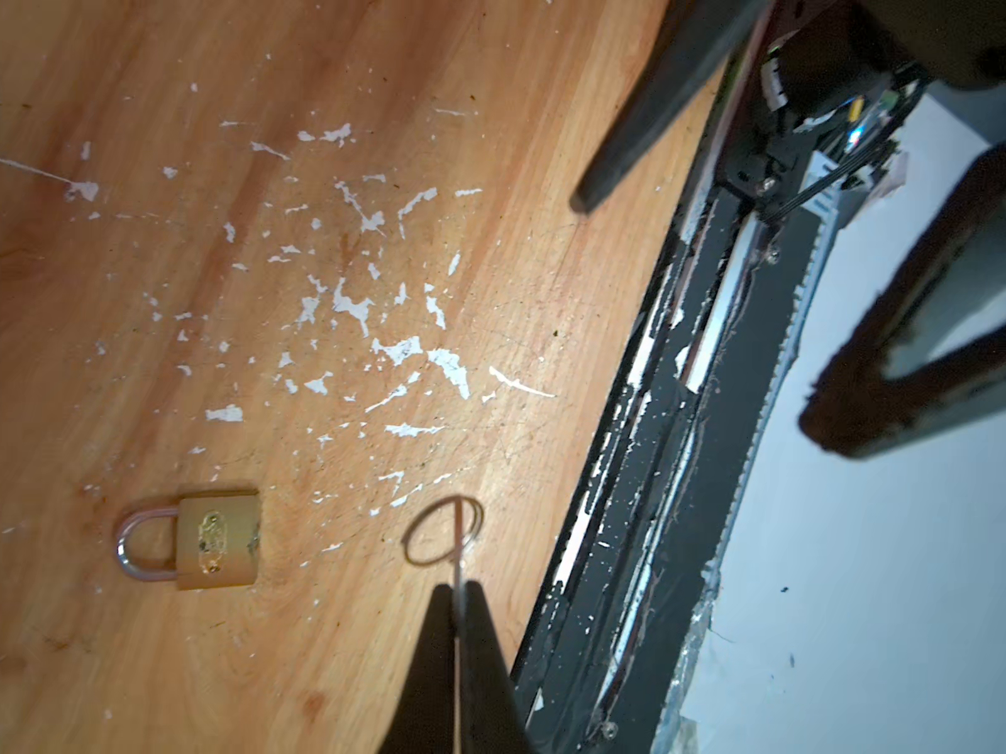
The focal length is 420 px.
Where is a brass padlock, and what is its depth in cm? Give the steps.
Position in the image: (215, 519)
Opposite edges: (116, 545), (259, 539)
Apparent size = √((259 - 116)² + (545 - 539)²) = 143 px
Real size ≈ 7.9 cm
Depth = focal length × real size / apparent size = 420 × 7.9 / 143 = 23.2 cm
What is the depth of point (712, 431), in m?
0.33
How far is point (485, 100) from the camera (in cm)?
29.2
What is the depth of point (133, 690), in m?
0.24
